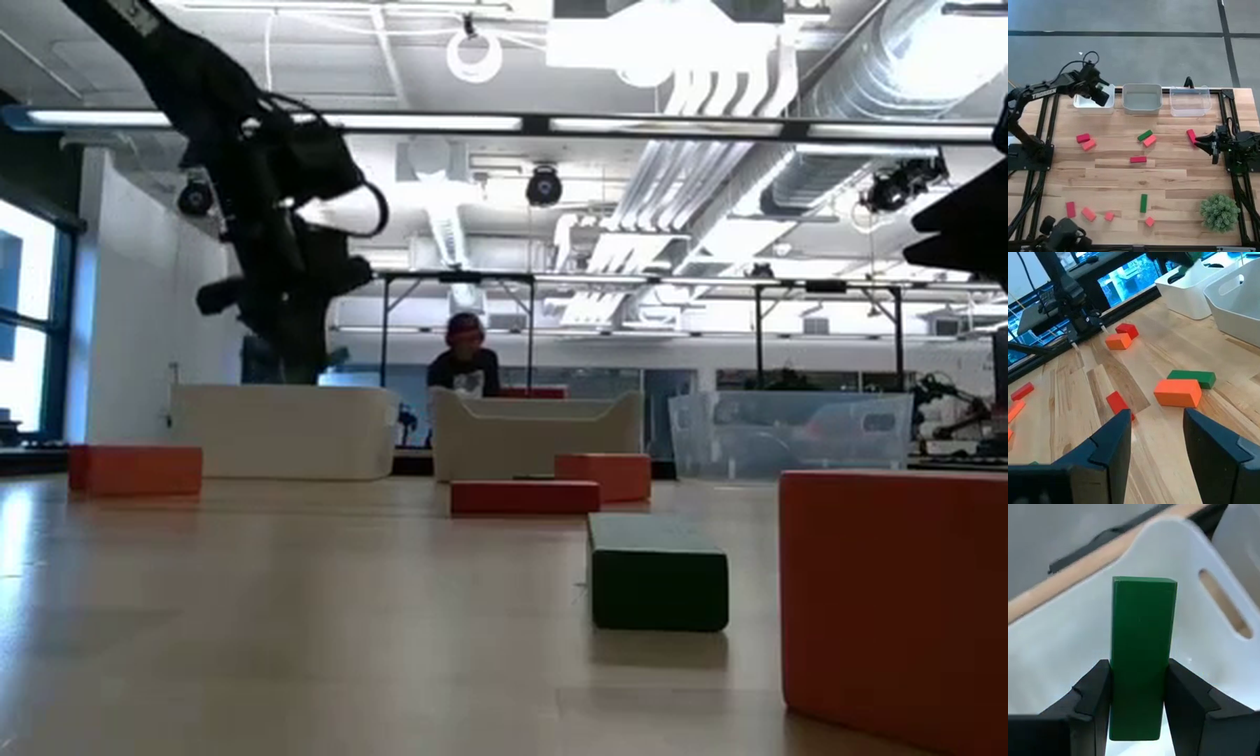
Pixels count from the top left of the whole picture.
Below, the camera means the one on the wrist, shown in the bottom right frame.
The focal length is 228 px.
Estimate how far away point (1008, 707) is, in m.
0.197
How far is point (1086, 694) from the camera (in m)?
0.071
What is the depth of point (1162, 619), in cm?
8.8
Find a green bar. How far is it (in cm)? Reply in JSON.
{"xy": [1144, 637], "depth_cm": 9.1}
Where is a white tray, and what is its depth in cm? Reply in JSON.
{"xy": [1030, 672], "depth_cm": 20.3}
